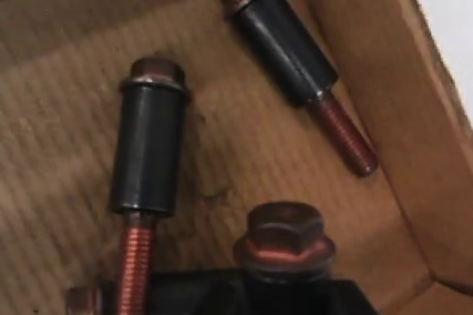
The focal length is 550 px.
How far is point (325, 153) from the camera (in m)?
0.180
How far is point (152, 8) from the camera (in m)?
0.165
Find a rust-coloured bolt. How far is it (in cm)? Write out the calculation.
Pixel: (266, 20)
Endpoints: (279, 87), (325, 57)
Size in the image = √((325 − 279)² + (87 − 57)²) = 55 px
Real size ≈ 1.6 cm
Depth = focal length × real size ÷ size in the image = 550 × 1.6 ÷ 55 = 16.0 cm
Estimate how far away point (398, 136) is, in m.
0.173
